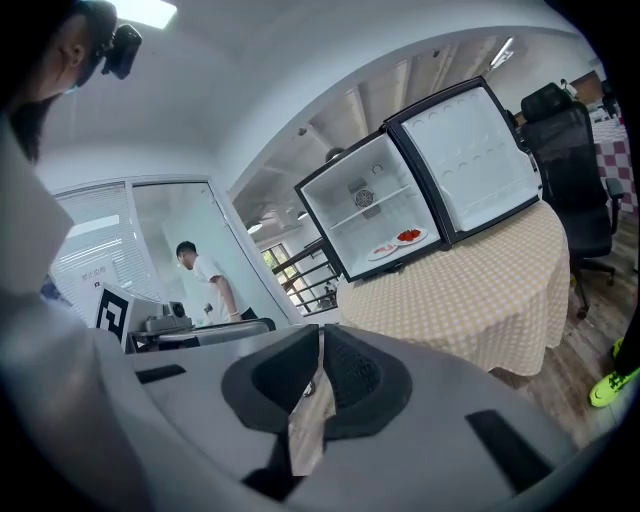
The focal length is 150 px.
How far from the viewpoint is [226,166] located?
1.66 m

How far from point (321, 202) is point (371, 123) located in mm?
4828

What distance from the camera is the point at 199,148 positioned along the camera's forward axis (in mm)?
1546

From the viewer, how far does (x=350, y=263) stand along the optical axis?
67.3cm

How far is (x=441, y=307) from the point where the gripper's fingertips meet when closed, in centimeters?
34.5

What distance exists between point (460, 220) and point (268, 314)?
1.81 metres

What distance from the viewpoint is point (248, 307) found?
147.2 centimetres

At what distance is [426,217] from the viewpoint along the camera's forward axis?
0.49m

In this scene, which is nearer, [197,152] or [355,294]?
[355,294]

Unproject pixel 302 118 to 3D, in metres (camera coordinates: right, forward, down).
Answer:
(-0.190, 1.251, -1.380)

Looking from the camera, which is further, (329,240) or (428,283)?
(329,240)

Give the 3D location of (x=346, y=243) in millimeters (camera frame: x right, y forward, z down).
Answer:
(129, 757, -46)

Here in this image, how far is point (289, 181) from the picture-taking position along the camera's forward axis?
401.4cm

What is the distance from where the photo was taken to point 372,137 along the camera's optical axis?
1.437 ft

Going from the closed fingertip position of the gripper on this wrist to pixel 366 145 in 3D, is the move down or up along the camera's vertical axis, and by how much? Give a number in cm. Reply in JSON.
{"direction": "up", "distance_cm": 42.8}

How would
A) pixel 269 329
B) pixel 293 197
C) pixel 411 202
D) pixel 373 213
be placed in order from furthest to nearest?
pixel 293 197, pixel 373 213, pixel 411 202, pixel 269 329

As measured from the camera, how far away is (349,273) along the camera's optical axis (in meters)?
0.63

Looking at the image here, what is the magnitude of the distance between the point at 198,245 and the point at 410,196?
5.921ft

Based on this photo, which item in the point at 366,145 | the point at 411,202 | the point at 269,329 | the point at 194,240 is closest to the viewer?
the point at 269,329

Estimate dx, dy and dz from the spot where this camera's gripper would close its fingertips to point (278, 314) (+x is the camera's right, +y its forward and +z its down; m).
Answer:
(-0.499, 1.586, 0.686)

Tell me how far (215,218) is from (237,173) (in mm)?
623

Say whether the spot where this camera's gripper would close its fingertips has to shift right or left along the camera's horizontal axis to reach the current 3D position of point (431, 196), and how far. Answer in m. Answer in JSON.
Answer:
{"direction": "right", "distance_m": 0.357}

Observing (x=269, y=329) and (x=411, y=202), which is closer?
(x=269, y=329)

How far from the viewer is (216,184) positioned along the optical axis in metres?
1.63

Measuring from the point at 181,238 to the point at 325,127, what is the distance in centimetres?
385.0

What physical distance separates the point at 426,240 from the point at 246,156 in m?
1.97

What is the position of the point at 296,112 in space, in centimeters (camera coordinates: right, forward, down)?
(-24.1, 116.5, -138.0)
